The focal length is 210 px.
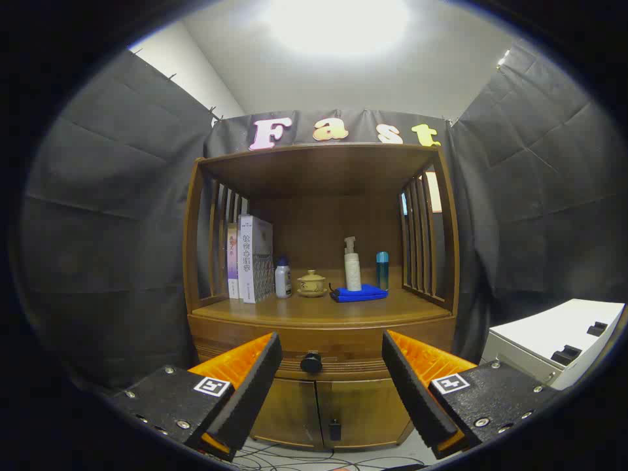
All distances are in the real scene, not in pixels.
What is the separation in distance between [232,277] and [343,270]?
0.355 meters

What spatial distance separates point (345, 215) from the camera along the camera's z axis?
2.364ft

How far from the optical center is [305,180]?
0.581 m

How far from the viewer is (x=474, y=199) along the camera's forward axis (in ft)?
3.253

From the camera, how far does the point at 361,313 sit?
408 mm

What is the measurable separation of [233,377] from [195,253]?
401mm

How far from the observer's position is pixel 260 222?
582 millimetres

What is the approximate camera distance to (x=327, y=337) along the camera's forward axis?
13.12 inches

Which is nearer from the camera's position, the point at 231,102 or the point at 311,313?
the point at 311,313

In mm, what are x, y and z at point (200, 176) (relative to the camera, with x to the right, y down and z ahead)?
(-265, -157, 432)

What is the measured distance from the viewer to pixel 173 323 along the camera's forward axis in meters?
0.761

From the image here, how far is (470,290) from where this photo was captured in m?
0.944

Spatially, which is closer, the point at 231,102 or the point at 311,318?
the point at 311,318

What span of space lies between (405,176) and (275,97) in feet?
6.524

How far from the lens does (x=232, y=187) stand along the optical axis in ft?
1.954

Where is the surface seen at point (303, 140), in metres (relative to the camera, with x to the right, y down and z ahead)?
(-0.074, -0.700, 1.250)

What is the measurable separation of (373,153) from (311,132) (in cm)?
103.2

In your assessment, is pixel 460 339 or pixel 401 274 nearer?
pixel 401 274

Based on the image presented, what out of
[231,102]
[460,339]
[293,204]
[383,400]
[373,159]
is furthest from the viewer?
[231,102]

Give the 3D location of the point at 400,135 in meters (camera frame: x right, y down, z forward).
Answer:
(0.560, -0.783, 1.207)

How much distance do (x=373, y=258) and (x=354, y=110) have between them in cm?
128.6

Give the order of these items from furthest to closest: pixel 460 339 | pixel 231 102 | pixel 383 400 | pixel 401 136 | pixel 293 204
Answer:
1. pixel 231 102
2. pixel 401 136
3. pixel 460 339
4. pixel 293 204
5. pixel 383 400

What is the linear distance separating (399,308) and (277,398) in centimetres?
35.1
